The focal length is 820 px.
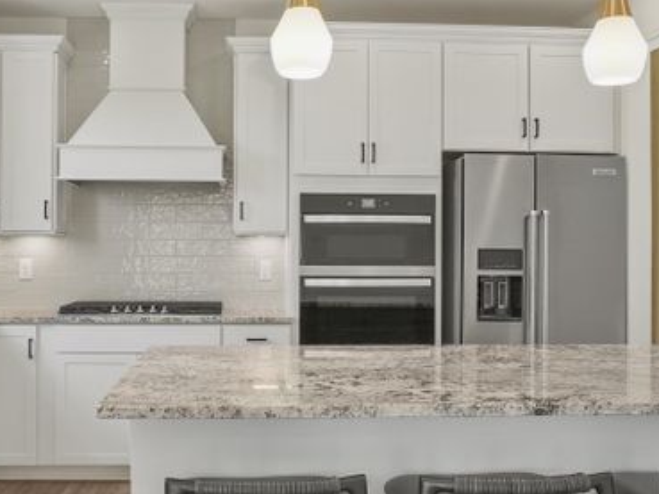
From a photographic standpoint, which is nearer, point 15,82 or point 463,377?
point 463,377

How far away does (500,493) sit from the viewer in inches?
63.6

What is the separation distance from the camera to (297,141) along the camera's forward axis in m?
4.44

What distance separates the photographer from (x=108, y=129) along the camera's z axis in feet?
14.5

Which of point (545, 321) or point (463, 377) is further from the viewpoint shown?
point (545, 321)

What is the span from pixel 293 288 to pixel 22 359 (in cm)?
149

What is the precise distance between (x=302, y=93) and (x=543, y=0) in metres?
1.46

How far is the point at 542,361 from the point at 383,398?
912 millimetres

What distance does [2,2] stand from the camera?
4.56 metres

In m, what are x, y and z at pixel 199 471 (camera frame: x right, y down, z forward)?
(-0.34, 0.58, 2.07)

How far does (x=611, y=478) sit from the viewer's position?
174 centimetres

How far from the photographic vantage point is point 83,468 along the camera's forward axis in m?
4.29

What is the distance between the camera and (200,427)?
2074mm

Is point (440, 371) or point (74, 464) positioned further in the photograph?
point (74, 464)

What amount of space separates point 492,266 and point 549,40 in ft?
4.28

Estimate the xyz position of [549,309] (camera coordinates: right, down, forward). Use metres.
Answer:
(1.13, 0.33, 4.34)

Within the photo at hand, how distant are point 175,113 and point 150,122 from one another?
0.15 meters

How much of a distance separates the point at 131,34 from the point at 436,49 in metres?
1.70

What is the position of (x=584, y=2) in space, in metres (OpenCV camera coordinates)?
(1.42, -1.38, 4.79)

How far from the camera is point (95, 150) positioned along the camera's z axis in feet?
14.4

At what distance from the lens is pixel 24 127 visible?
446 cm
